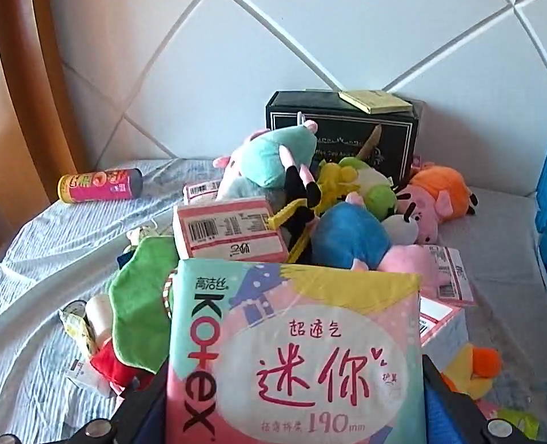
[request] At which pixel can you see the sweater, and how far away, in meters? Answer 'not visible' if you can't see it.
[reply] not visible
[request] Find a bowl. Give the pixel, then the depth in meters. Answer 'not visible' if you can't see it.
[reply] not visible
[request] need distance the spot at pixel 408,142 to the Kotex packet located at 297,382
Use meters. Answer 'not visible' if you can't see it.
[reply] 0.615
